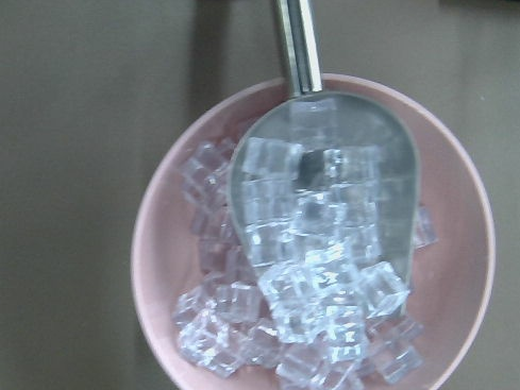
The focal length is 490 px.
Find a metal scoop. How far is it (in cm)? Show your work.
Pixel: (345, 118)
Edges: (255, 123), (416, 150)
Size in the image = √((416 - 255)² + (150 - 123)²) = 163 px
Actual size ≈ 8.3 cm
Depth = focal length · actual size / size in the image = 490 · 8.3 / 163 = 25.0 cm
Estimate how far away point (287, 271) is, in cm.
27.7
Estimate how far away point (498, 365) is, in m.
0.384
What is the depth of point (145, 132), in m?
0.353
